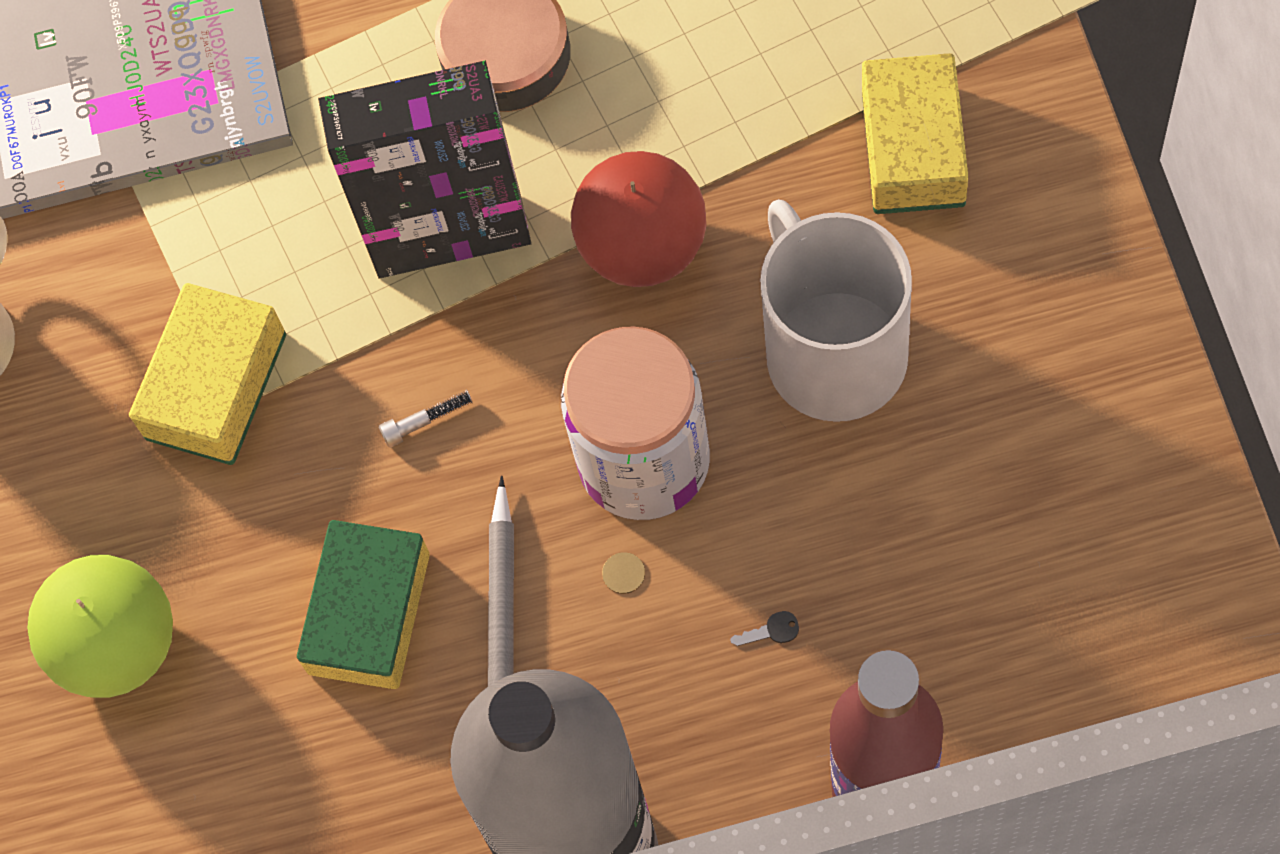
Going straight from the bottle at x=883, y=726 to the key at x=771, y=630 covers 0.8 feet.
Between the bolt at x=420, y=419 and the bottle at x=883, y=726, the more distant from the lens is the bolt.
The distance from the camera to the sponge at x=208, y=373 is 5.3 feet.
Looking through the camera, the spot at pixel x=403, y=2 is about 5.7 feet away.
The camera is separated from the key at x=771, y=630 by 5.1 feet.
The z-distance from the camera to the spot at pixel x=499, y=549 is 5.2 feet.
Given the spot at pixel x=124, y=35 and the spot at pixel x=501, y=853, the farther one from the lens is the spot at pixel x=124, y=35.
